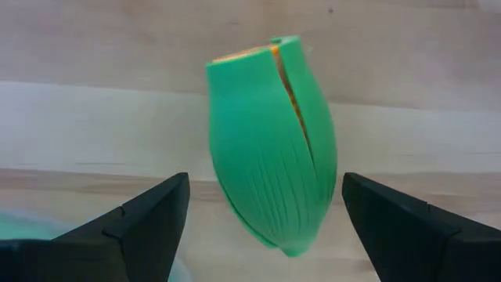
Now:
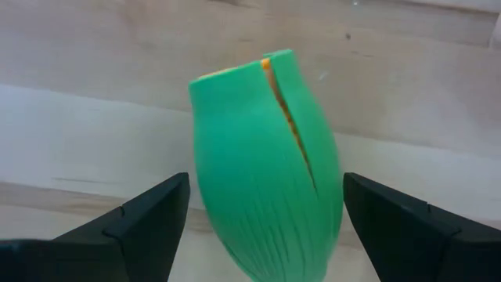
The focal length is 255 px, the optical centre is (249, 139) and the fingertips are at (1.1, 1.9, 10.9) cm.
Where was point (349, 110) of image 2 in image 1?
[339, 79]
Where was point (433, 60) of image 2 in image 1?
[415, 27]
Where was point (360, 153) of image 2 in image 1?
[352, 119]
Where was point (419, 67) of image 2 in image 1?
[402, 35]
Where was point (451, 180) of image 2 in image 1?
[441, 138]
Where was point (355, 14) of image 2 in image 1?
out of view
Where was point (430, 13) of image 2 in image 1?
out of view
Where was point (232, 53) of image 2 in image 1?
[226, 35]
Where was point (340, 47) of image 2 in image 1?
[326, 20]
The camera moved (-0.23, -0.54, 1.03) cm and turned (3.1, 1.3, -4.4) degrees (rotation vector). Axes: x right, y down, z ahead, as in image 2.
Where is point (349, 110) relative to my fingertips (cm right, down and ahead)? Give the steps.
Match in image 1: (339, 79)
Lens distortion: small
Without the rotation = (339, 79) rotated by (-3.1, -1.3, 4.4) degrees = (335, 100)
Parallax in x = 335 - 349 = -14 px
Pixels from centre = 335 - 249 = 86 px
Depth = (focal length · move right - pixels from centre · move ahead) / parallax = (255 · (-0.23) - 86 · 1.03) / (-14) = (-58.65 - 88.58) / (-14) = -147.23 / (-14) = 10.5 cm
Right of the camera = (x - centre x) · depth / focal length = (349 - 249) · 10.5 / 255 = 4.1 cm
Down from the camera = (y - centre y) · depth / focal length = (110 - 139) · 10.5 / 255 = -1.2 cm
Offset = (right, down, depth) - fingertips = (4.1, -1.2, 10.5) - (1.1, 1.9, 10.9) = (3.0, -3.1, -0.4) cm
Between the fingers? no
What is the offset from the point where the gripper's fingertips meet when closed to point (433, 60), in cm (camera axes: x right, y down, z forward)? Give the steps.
Match in image 1: (415, 27)
Lens distortion: small
Without the rotation = (415, 27) rotated by (-3.1, -1.3, 4.4) degrees = (411, 57)
Parallax in x = 411 - 433 = -22 px
Pixels from centre = 411 - 249 = 162 px
Depth = (focal length · move right - pixels from centre · move ahead) / parallax = (255 · (-0.23) - 162 · 1.03) / (-22) = (-58.65 - 166.86) / (-22) = -225.51 / (-22) = 10.3 cm
Right of the camera = (x - centre x) · depth / focal length = (433 - 249) · 10.3 / 255 = 7.4 cm
Down from the camera = (y - centre y) · depth / focal length = (60 - 139) · 10.3 / 255 = -3.2 cm
Offset = (right, down, depth) - fingertips = (7.4, -3.2, 10.3) - (1.1, 1.9, 10.9) = (6.3, -5.1, -0.6) cm
Between the fingers? no
